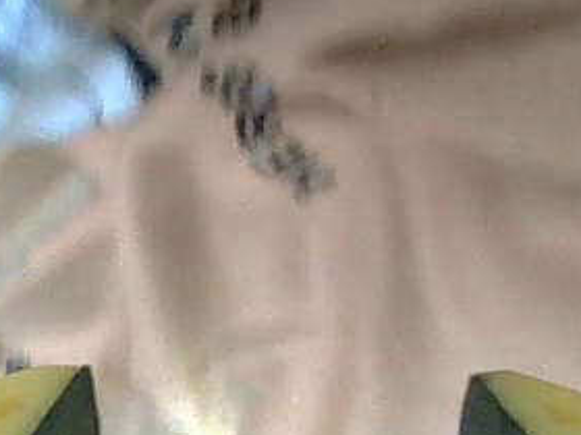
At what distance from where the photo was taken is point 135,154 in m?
0.126

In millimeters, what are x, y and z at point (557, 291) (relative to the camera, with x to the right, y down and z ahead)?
(37, 10, 117)

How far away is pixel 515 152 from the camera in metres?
0.107

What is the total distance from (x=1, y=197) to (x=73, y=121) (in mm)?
24

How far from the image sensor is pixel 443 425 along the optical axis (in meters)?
0.138

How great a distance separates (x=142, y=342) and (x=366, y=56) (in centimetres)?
6.8

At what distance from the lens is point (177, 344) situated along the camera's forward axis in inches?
5.65

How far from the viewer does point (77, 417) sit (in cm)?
9.0

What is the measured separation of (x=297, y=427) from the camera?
0.480 ft

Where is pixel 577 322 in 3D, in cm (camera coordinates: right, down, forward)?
(4.1, 1.5, 11.9)

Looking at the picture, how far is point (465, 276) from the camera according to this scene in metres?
0.121

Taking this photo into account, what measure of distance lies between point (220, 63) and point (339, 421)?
0.066 meters

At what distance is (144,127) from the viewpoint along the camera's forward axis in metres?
0.123

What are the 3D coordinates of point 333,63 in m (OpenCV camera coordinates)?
(0.006, -0.021, 0.108)

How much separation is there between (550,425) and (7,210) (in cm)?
9.7

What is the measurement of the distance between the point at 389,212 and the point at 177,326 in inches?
1.75

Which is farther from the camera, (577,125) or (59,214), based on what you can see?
(59,214)

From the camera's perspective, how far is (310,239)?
0.126 meters

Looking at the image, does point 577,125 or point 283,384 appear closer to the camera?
point 577,125

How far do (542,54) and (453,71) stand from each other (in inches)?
0.43

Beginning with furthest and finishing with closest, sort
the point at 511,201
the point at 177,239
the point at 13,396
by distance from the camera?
the point at 177,239 > the point at 511,201 > the point at 13,396

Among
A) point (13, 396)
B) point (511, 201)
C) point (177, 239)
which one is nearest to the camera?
point (13, 396)

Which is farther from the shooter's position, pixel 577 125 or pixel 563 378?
pixel 563 378
